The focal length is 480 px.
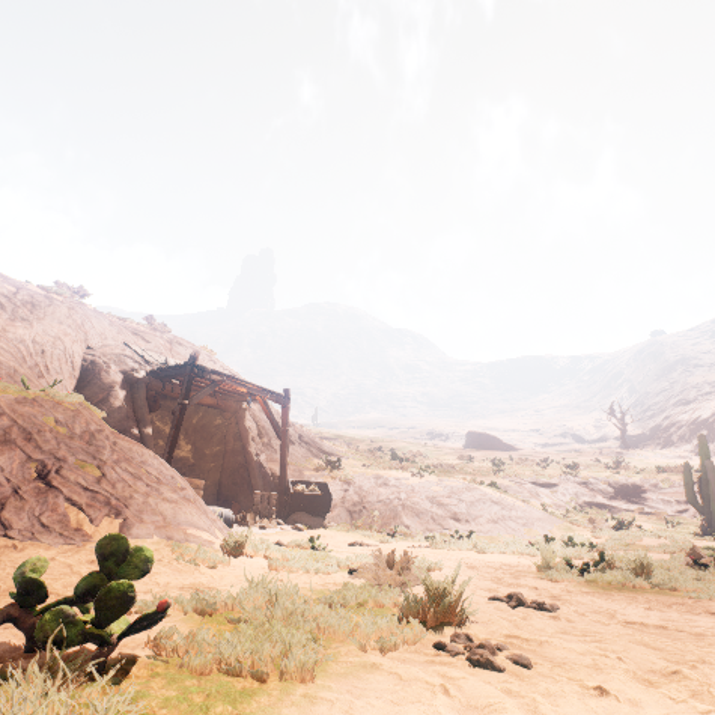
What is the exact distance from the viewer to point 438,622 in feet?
12.6

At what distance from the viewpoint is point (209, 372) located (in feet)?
50.6

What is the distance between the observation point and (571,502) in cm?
2648

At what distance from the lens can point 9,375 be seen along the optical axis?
1173 cm

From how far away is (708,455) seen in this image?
20.6 meters

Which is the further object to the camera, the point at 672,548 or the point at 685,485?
the point at 685,485

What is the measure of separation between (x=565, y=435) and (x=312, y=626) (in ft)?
247

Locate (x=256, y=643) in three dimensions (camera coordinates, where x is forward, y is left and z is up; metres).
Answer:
(2.79, 0.56, -1.58)

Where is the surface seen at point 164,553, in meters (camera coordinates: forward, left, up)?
(6.68, 2.59, -2.62)

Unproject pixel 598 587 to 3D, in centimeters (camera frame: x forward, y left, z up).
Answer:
(637, -310, -295)

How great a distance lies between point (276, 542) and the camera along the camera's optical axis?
11.6 meters

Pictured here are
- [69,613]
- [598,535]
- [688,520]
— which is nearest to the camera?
[69,613]

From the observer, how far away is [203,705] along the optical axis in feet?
6.88

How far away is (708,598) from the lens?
5779 mm

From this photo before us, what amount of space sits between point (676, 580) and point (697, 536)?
51.6 feet

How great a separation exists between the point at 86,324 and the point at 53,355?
98.1 inches

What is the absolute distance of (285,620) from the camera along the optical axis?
3606 millimetres

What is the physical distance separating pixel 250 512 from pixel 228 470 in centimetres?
504

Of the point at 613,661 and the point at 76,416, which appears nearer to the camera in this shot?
the point at 613,661

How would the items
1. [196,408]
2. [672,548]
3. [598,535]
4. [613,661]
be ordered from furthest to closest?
[196,408]
[598,535]
[672,548]
[613,661]

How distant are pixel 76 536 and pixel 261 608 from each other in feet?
12.2

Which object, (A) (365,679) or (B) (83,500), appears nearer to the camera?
(A) (365,679)

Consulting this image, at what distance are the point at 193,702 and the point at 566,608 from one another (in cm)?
390
